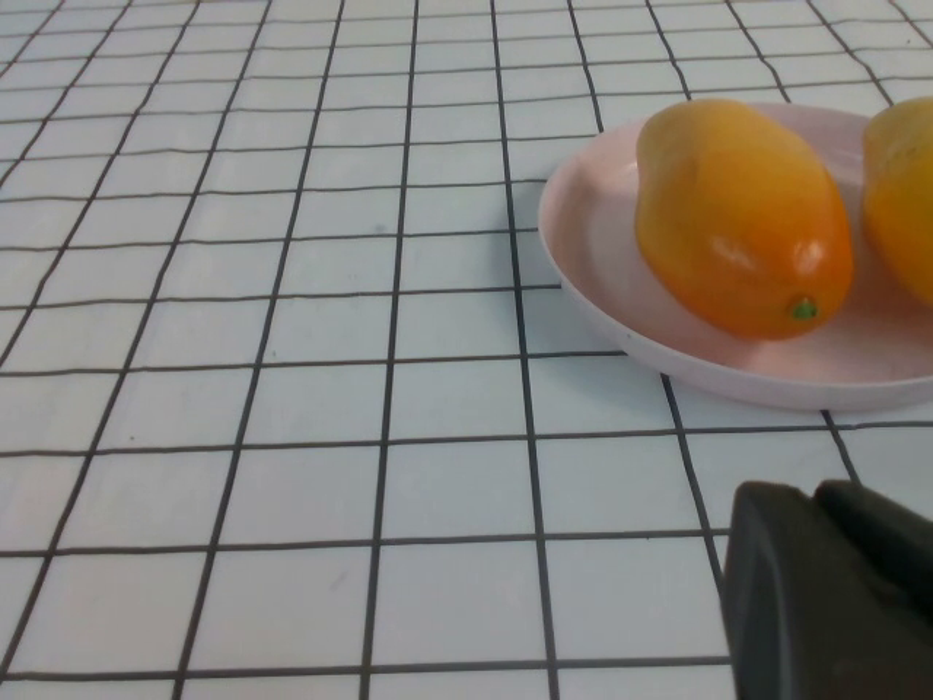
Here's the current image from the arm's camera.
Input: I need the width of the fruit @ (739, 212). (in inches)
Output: 2.7 inches
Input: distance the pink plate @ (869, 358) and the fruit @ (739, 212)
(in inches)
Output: 2.9 inches
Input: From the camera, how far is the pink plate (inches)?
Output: 12.2 inches
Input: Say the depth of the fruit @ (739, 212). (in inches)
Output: 11.2 inches
